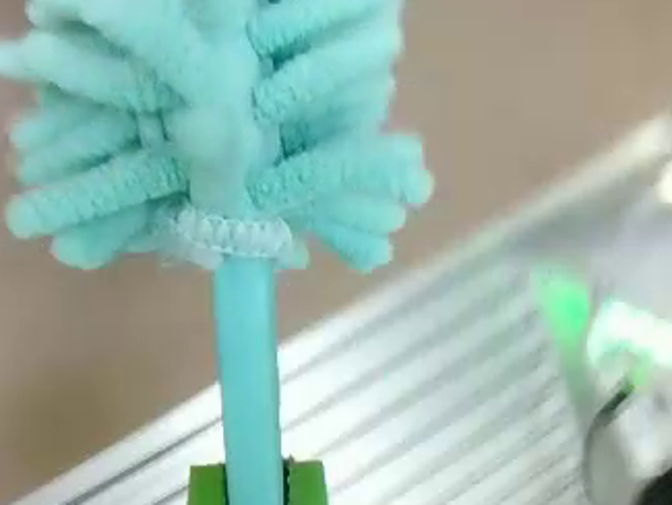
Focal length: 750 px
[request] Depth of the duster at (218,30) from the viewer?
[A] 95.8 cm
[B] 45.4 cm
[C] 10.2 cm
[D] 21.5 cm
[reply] C
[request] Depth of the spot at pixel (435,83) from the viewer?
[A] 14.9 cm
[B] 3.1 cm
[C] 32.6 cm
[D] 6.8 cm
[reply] C
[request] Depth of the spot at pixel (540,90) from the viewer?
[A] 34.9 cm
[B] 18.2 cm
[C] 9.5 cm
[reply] A
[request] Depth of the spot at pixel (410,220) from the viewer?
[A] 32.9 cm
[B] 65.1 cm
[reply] A
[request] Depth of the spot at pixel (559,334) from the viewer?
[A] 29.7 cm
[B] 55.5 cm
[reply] B
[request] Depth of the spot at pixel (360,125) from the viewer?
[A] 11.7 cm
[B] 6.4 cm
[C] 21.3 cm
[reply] A
